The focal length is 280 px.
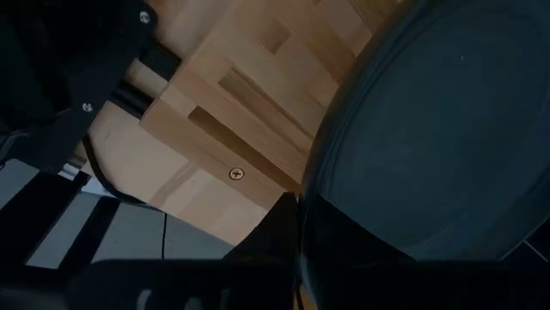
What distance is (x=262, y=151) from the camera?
0.511 ft

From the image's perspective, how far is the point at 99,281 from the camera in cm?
3.4

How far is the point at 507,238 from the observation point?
0.586ft

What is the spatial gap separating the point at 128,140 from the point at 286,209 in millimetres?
291

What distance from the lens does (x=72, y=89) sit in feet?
0.860

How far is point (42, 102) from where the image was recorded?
154 millimetres

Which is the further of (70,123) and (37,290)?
(37,290)

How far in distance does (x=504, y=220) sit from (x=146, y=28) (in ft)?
1.007

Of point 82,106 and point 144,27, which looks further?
point 82,106

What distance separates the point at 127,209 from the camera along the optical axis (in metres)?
1.291

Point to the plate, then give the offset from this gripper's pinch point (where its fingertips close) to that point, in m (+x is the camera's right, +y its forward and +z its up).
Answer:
[430,129], offset (0.059, 0.014, 0.032)

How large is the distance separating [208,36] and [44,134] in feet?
0.886

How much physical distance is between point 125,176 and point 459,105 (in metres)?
0.356

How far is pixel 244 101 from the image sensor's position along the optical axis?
13.8cm

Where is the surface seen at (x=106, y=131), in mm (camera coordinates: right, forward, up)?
(-191, 309, 29)

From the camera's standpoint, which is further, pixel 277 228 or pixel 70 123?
pixel 70 123

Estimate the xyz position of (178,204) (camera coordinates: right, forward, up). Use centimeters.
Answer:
(-13.7, 38.7, -6.5)

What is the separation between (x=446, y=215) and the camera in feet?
0.508
